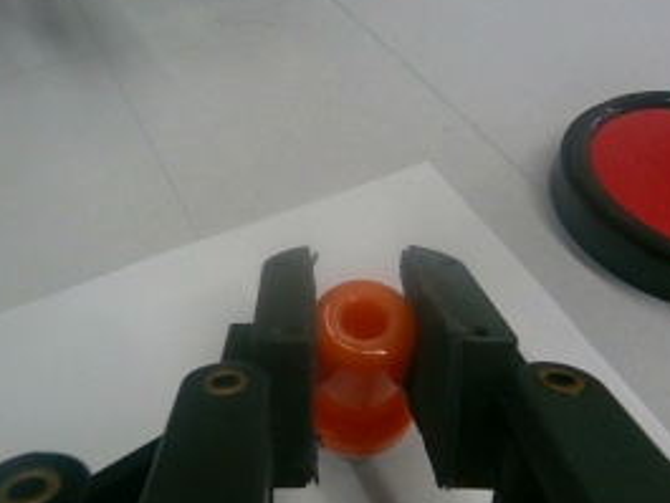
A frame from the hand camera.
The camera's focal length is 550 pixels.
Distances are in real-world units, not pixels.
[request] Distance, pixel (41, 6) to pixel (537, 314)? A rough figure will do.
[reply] About 22 centimeters.
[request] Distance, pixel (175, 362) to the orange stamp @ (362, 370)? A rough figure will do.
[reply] About 5 centimeters.
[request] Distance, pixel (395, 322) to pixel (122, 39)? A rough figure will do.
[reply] About 17 centimeters.
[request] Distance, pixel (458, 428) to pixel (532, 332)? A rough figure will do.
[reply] About 6 centimeters.
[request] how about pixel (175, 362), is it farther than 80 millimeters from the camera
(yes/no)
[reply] yes
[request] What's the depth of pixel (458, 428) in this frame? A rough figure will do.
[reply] Maybe 8 centimeters.
